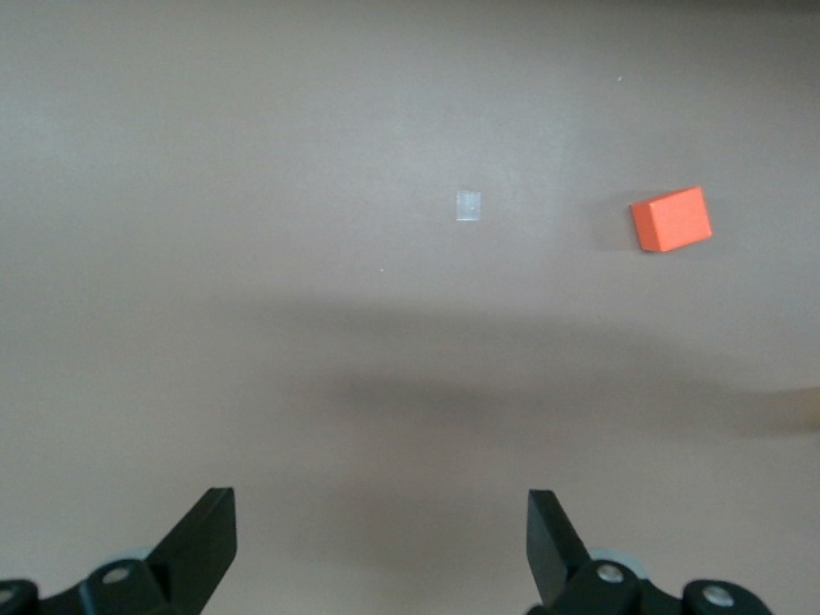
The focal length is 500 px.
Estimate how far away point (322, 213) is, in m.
0.52
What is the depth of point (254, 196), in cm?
52.0
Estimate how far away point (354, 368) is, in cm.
55.1
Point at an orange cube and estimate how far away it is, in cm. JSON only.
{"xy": [673, 218], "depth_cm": 46.5}
